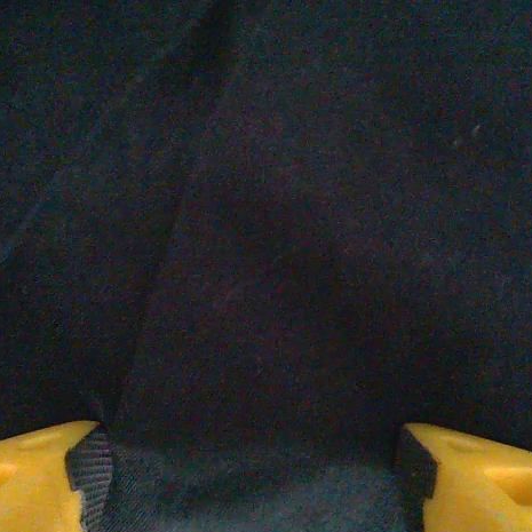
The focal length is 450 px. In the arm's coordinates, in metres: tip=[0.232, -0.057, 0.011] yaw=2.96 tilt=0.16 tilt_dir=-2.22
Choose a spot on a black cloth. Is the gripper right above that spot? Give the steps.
Black cloth: at (294, 229)
Going straight down, the gripper lands at: (250, 437)
Offset right in the image: about 0.008 m
Offset up in the image: about 0.045 m
Image right, in the arm's axes = (cos(yaw), sin(yaw)) = (cos(2.96), sin(2.96)) = (-0.984, 0.181)
Image up, in the arm's axes = (-sin(yaw), cos(yaw)) = (-0.181, -0.984)
Move = offset right * image right + offset up * image up = 0.008 * (-0.984, 0.181) + 0.045 * (-0.181, -0.984) = (-0.016, -0.043) m
New position = tip + move = (0.232, -0.057) + (-0.016, -0.043) = (0.216, -0.100) m
Distance to move = sqrt((-0.016)^2 + (-0.043)^2) = 0.046 m
Lined up (within 0.02 m)? 0.046 >= 0.02, so no
